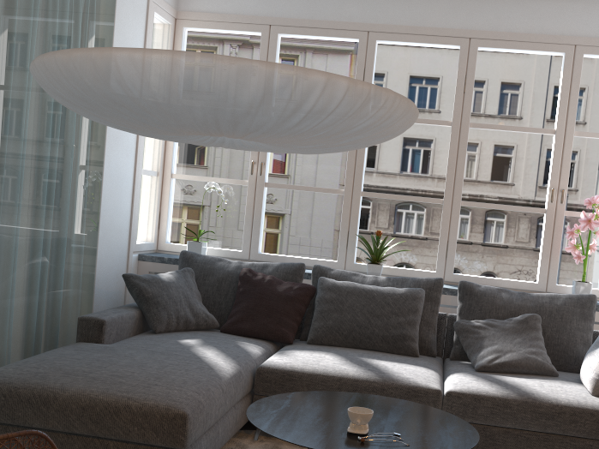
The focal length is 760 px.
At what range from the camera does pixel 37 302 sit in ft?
13.1

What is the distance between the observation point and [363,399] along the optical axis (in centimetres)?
304

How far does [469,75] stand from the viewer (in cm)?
512

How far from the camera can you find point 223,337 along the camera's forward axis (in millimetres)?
4368

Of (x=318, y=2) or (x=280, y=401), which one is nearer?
(x=280, y=401)

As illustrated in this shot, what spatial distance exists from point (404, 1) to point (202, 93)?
10.5ft

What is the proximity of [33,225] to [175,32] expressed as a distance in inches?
85.9

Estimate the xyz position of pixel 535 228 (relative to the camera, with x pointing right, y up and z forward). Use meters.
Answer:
(17.61, -0.28, 55.95)

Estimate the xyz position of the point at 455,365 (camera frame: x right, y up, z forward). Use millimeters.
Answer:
(885, -799, 4226)

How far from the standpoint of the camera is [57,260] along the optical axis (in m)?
4.16

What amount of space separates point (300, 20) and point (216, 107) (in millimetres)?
3100

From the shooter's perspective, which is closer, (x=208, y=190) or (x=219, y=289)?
(x=219, y=289)

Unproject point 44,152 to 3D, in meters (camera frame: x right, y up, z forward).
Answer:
(-1.29, 0.36, 3.94)

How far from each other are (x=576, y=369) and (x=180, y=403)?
8.07 ft

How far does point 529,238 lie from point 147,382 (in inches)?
2198

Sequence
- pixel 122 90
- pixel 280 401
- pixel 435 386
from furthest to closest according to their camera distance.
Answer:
pixel 435 386
pixel 280 401
pixel 122 90

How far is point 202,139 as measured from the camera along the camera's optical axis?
313 centimetres

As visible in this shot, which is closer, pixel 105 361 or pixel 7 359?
pixel 105 361

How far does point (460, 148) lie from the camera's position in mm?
5133

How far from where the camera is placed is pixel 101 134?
179 inches

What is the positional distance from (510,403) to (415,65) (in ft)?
194

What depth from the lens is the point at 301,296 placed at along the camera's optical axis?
4.56 meters

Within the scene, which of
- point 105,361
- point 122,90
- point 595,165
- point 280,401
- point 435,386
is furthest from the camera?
point 595,165
